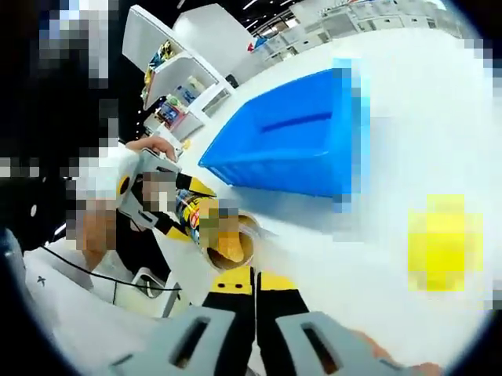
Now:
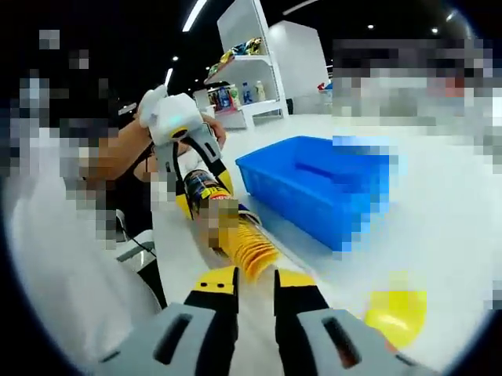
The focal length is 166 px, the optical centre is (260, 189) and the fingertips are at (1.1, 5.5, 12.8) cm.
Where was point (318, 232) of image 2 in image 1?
[312, 189]
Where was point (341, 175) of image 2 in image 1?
[313, 115]
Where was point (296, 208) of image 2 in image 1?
[277, 177]
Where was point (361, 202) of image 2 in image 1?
[345, 131]
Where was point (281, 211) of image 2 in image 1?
[267, 186]
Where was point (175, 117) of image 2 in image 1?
[111, 178]
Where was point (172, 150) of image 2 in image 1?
[135, 197]
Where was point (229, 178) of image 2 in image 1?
[201, 184]
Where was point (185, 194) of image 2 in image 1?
[174, 225]
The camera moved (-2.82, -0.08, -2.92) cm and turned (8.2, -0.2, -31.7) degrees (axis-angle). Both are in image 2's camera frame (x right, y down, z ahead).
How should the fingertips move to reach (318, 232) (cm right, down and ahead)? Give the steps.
Match in image 1: (312, 189)
Lens distortion: too large to triangulate
Estimated depth ≈ 18.5 cm
Right of the camera ≈ 6.9 cm
Down from the camera ≈ 5.1 cm
Offset = (right, down, depth) - fingertips = (6.9, 5.1, 18.5) - (1.1, 5.5, 12.8) = (5.8, -0.4, 5.7) cm
If I closed now, would that point be between the fingertips? no
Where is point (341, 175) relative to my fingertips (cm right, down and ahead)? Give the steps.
Match in image 1: (313, 115)
Lens distortion: too large to triangulate
Estimated depth ≈ 29.4 cm
Right of the camera ≈ 15.8 cm
Down from the camera ≈ -2.7 cm
Offset = (right, down, depth) - fingertips = (15.8, -2.7, 29.4) - (1.1, 5.5, 12.8) = (14.7, -8.2, 16.6) cm
If I closed now, would that point be between the fingertips? no
